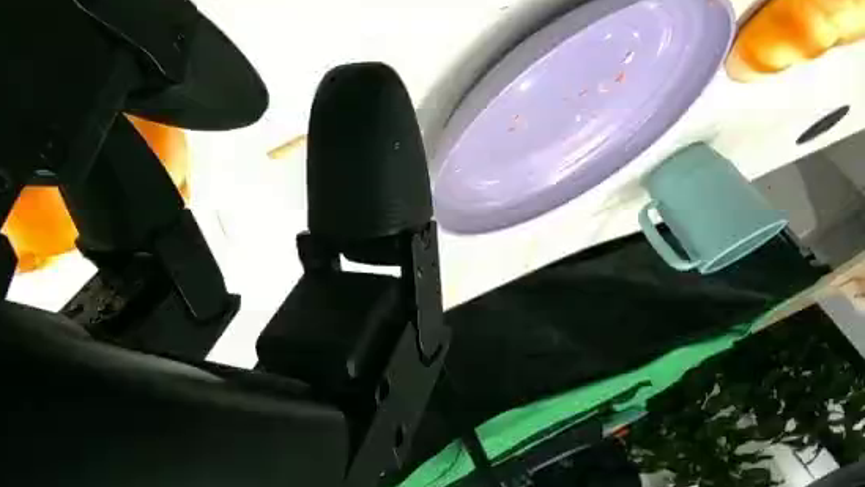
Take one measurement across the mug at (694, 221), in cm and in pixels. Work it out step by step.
Real size: about 9.2 cm
Edges: (660, 256), (741, 175)
Size in the image = sqrt((741 - 660)^2 + (256 - 175)^2) = 115 px
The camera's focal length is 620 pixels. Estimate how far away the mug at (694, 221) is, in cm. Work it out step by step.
Distance from the camera = focal length * real size / size in the image = 620 * 9.2 / 115 = 49.6 cm
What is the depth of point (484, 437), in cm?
100.0
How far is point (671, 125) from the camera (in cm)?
40.4
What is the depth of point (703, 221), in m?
0.516
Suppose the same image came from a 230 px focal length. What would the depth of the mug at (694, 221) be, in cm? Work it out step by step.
Distance from the camera = focal length * real size / size in the image = 230 * 9.2 / 115 = 18.4 cm
